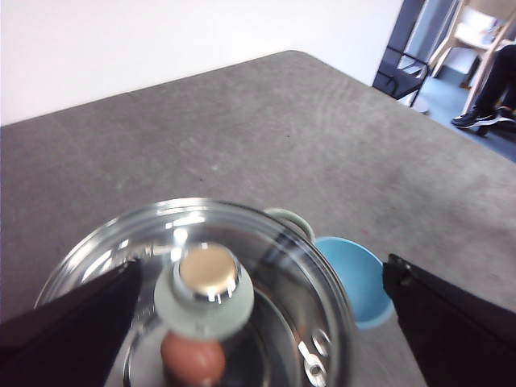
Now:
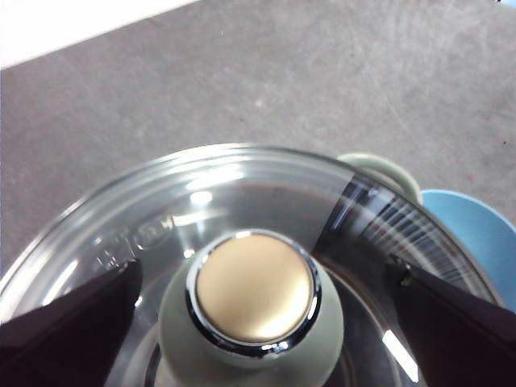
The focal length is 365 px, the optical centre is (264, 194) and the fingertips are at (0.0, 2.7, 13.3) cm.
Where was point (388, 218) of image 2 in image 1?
[290, 249]
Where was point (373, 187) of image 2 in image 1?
[284, 230]
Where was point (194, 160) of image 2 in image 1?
[171, 207]
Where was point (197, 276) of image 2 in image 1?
[179, 265]
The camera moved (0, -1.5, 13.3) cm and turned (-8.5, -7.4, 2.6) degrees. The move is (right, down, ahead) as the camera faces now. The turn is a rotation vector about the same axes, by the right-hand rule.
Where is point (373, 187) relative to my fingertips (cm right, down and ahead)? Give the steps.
Same point in image 1: (284, 230)
Lens distortion: small
Without the rotation = (284, 230) rotated by (8.5, 7.4, -2.6) degrees = (332, 174)
Shift in x = 332 − 373 = -41 px
Pixels from centre = 332 − 264 = 68 px
Depth = (focal length × move right − pixels from centre × move ahead) ÷ shift = (365 × 0 − 68 × 13.3) ÷ (-41) = (0 − 904.4) ÷ (-41) = -904.4 ÷ (-41) = 22.1 cm
Right of the camera = (x − centre x) × depth ÷ focal length = (373 − 264) × 22.1 ÷ 365 = 6.6 cm
Down from the camera = (y − centre y) × depth ÷ focal length = (187 − 194) × 22.1 ÷ 365 = -0.4 cm
From the fingertips = (right, down, depth) − fingertips = (6.6, -0.4, 22.1) − (0.0, 2.7, 13.3) = (6.6, -3.1, 8.8) cm
Is that point where the fingertips would close? no
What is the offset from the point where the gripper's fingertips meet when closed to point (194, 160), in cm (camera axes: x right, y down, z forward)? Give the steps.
Same point in image 1: (171, 207)
Lens distortion: small
Without the rotation = (171, 207) rotated by (8.5, 7.4, -2.6) degrees = (219, 156)
Shift in x = 219 − 194 = 25 px
Pixels from centre = 219 − 264 = -45 px
Depth = (focal length × move right − pixels from centre × move ahead) ÷ shift = (365 × 0 − (-45) × 13.3) ÷ 25 = (0 − (-598.5)) ÷ 25 = 598.5 ÷ 25 = 23.9 cm
Right of the camera = (x − centre x) × depth ÷ focal length = (194 − 264) × 23.9 ÷ 365 = -4.6 cm
Down from the camera = (y − centre y) × depth ÷ focal length = (160 − 194) × 23.9 ÷ 365 = -2.2 cm
From the fingertips = (right, down, depth) − fingertips = (-4.6, -2.2, 23.9) − (0.0, 2.7, 13.3) = (-4.6, -4.9, 10.6) cm
Is that point where the fingertips would close? no
